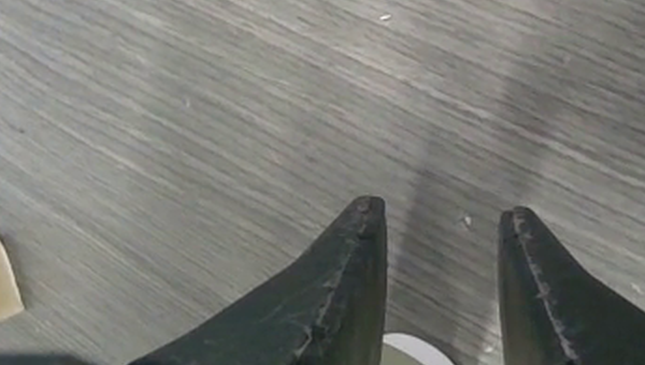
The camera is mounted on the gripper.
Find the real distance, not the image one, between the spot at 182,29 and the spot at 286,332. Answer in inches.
7
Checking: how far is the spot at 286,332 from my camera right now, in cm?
9
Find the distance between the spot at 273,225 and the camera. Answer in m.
0.24
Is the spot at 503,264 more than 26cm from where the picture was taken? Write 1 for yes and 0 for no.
0
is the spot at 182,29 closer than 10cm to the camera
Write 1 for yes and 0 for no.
0
